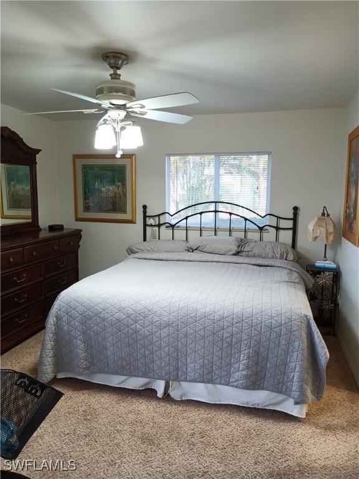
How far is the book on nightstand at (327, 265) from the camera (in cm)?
370.2
